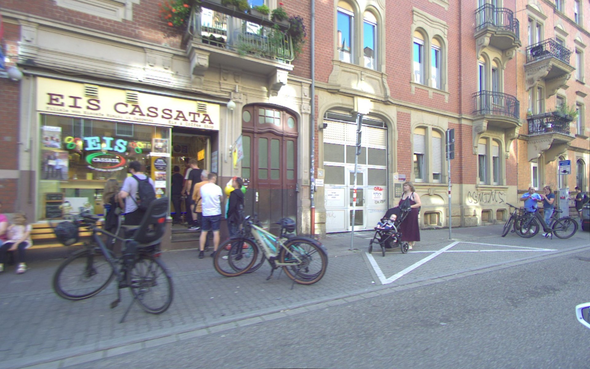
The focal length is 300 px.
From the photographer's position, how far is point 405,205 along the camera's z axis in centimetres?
725

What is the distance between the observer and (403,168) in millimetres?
11034

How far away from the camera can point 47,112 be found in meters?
5.88

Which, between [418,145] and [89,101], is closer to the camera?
[89,101]

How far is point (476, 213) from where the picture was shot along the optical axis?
1297cm

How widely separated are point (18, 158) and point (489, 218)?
15945 millimetres

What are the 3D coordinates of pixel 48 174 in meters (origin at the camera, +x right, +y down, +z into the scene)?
(-4.85, -0.23, 5.89)

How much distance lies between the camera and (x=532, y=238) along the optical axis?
9.20m

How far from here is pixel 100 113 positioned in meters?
6.25

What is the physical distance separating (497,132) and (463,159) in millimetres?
3057

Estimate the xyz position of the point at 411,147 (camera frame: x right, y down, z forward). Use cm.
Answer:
(438, -143, 1158)

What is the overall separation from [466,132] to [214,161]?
425 inches

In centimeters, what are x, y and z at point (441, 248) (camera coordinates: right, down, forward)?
(355, 145, 744)

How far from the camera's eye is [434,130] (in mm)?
12258

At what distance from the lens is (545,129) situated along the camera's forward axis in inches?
576

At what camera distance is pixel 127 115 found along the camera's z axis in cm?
651

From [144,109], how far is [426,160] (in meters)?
9.83

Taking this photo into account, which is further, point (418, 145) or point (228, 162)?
point (418, 145)

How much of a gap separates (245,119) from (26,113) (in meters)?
4.45

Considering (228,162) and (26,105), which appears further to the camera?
(228,162)

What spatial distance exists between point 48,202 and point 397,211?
756 centimetres

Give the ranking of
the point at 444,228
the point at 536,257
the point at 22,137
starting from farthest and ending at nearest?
the point at 444,228, the point at 536,257, the point at 22,137

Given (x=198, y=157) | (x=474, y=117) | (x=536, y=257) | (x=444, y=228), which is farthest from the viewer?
(x=474, y=117)
